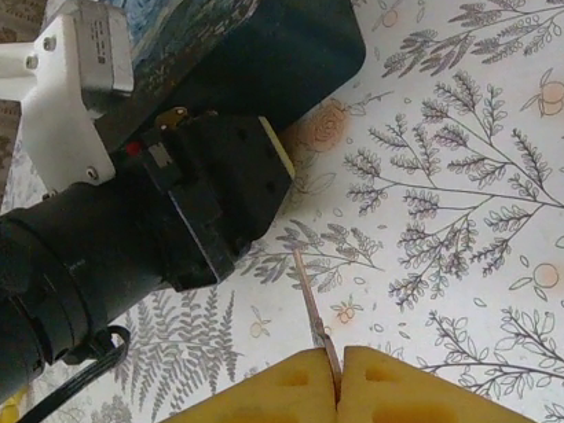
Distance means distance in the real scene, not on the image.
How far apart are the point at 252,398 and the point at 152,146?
6.30 inches

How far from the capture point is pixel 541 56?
20.0 centimetres

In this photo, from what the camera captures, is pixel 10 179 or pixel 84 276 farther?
pixel 10 179

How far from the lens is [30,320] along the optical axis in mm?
190

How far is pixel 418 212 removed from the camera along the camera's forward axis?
0.232 meters

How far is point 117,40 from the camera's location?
237 millimetres

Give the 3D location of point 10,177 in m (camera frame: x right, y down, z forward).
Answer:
(-0.333, -0.042, 0.687)

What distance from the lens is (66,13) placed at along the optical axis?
22.6cm

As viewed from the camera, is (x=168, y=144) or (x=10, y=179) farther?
(x=10, y=179)

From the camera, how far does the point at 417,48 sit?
0.247 meters

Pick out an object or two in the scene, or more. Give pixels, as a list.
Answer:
- key [314, 305]

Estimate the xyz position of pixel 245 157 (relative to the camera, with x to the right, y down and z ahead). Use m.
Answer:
(-0.017, -0.025, 0.250)

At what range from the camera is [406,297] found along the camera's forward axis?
23.0 centimetres

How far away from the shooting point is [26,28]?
790 millimetres

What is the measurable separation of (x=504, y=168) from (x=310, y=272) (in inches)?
4.41

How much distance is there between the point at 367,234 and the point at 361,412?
184mm

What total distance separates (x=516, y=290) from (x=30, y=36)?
2.627 feet

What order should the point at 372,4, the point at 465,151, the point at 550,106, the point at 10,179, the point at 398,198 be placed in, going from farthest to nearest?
the point at 10,179, the point at 372,4, the point at 398,198, the point at 465,151, the point at 550,106
